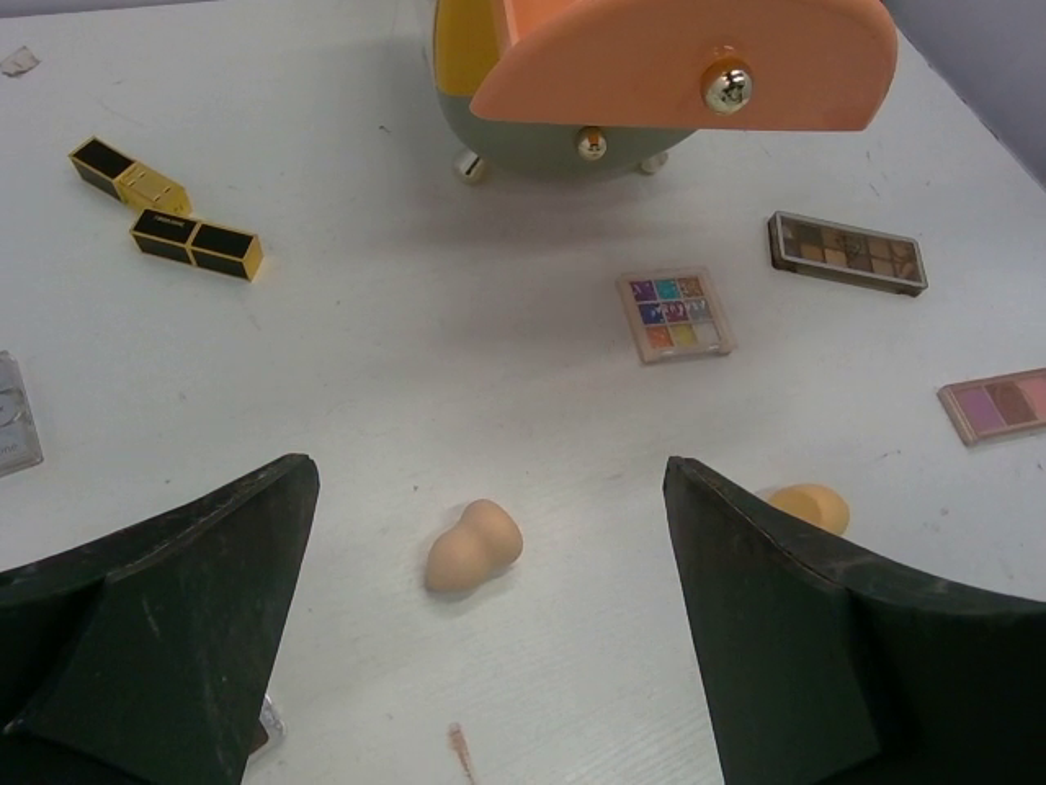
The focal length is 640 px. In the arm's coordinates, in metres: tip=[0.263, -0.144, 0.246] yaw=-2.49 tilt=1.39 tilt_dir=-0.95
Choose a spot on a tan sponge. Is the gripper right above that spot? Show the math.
Tan sponge: pixel (476, 547)
Where the gripper would land: (422, 628)
Offset right in the image ~ 0.023 m
Offset up in the image ~ 0.037 m
Image right, in the arm's axes = (cos(yaw), sin(yaw)) = (cos(-2.49), sin(-2.49)) = (-0.795, -0.606)
Image up, in the arm's axes = (-sin(yaw), cos(yaw)) = (0.606, -0.795)
Move = offset right * image right + offset up * image up = 0.023 * (-0.795, -0.606) + 0.037 * (0.606, -0.795) = (0.004, -0.043) m
Goal = tip + move = (0.263, -0.144) + (0.004, -0.043) = (0.267, -0.187) m
Distance to move = sqrt(0.004**2 + (-0.043)**2) = 0.043 m
Lined up (within 0.02 m)? 0.043 >= 0.02, so no
